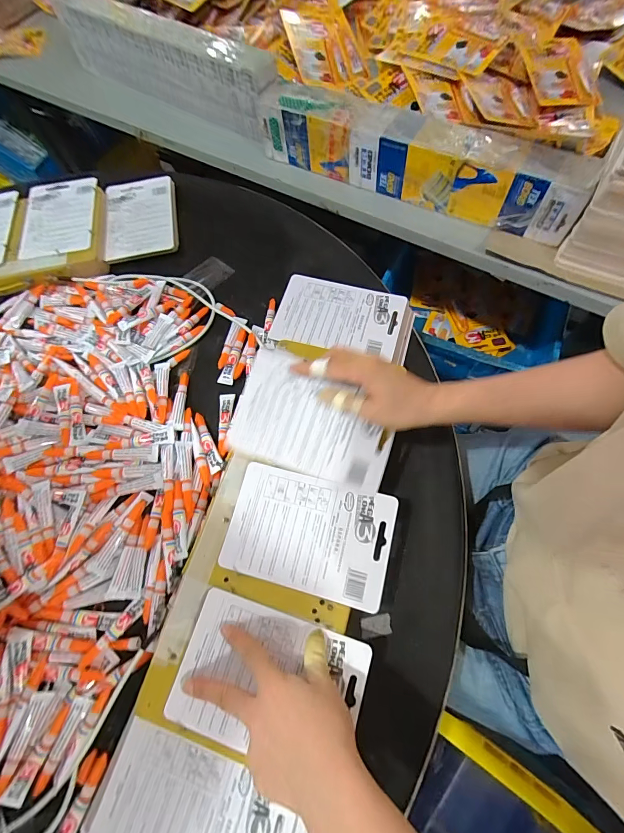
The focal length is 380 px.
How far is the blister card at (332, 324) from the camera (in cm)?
49.9
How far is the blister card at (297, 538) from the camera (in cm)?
38.1
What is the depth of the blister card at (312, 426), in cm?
38.9
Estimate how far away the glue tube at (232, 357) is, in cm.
51.0
